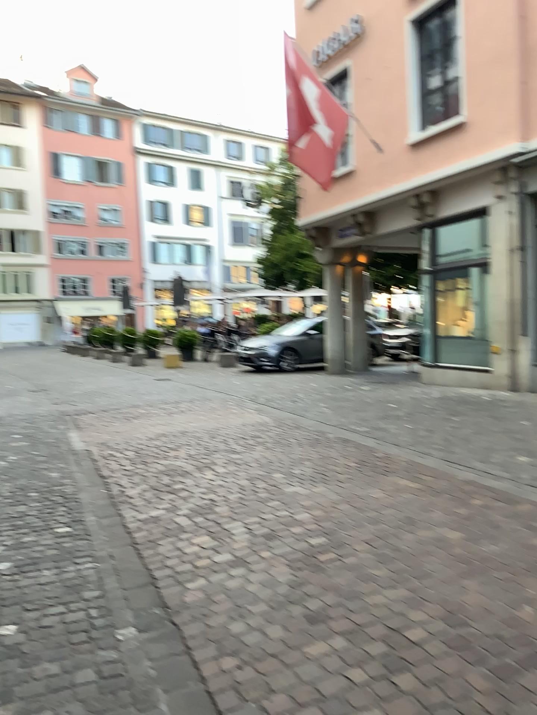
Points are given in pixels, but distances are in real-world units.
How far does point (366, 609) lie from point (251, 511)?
1.56 meters

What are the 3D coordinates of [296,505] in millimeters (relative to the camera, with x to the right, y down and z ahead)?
(203, 1086, 4141)

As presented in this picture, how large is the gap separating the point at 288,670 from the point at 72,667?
846 millimetres

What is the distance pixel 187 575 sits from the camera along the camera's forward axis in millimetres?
3137

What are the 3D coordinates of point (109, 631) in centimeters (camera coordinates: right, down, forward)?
(-69, 124, 261)

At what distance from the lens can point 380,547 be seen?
130 inches

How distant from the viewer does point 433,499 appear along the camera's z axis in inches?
162

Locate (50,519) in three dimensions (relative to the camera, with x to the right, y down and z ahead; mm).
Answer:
(-1528, 1198, 4191)

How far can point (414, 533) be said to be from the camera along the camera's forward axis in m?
3.48

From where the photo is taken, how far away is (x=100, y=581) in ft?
10.3

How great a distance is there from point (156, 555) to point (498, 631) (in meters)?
1.89

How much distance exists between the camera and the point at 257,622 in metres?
2.58

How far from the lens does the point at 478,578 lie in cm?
286

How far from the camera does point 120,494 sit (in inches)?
186

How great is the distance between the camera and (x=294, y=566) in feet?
10.3
